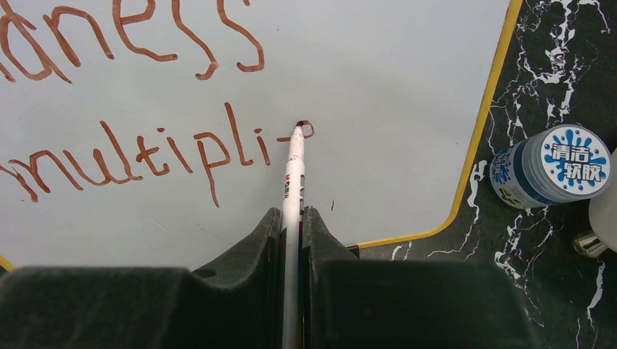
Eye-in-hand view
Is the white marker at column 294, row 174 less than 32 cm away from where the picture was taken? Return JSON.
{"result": true}
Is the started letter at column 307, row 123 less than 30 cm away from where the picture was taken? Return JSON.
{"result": true}
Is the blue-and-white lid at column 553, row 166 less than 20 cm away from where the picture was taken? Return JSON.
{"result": false}
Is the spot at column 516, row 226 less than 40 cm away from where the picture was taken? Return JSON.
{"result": true}
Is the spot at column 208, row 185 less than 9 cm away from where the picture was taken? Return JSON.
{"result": false}
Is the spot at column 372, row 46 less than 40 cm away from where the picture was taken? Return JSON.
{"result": true}
